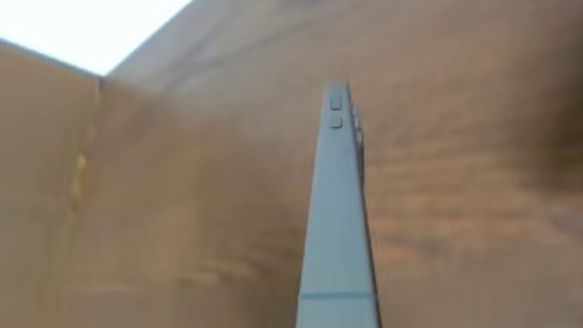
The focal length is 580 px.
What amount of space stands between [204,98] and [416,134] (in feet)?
1.017

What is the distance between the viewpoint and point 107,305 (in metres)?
0.673

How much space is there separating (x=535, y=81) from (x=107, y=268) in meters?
0.562

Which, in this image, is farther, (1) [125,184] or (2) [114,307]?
(1) [125,184]

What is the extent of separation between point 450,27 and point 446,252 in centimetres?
14.1

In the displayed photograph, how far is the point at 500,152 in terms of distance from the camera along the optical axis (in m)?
0.300

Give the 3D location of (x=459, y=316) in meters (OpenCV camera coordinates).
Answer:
(0.087, 0.079, 0.290)

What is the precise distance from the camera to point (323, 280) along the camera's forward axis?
8.4 cm

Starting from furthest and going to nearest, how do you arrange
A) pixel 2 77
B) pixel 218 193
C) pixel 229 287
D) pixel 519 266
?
1. pixel 2 77
2. pixel 218 193
3. pixel 229 287
4. pixel 519 266

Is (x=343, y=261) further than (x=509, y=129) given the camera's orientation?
No

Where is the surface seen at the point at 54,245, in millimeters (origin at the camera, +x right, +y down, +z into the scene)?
(-342, 119, 853)

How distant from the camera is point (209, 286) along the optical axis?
0.502 metres

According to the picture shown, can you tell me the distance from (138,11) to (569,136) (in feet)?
1.974

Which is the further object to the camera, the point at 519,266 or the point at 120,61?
the point at 120,61

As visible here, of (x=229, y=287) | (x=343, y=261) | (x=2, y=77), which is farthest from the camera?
(x=2, y=77)

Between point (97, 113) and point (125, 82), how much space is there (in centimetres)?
10.6

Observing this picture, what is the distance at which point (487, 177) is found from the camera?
0.989 feet

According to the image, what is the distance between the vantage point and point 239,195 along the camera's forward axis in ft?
1.648

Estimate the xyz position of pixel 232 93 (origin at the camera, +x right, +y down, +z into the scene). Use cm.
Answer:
(-5.5, -6.6, 56.4)

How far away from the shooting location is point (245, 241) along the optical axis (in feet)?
1.554

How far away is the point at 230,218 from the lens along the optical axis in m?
0.502

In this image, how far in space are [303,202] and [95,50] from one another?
1.803ft

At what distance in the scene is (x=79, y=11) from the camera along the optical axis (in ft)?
2.506
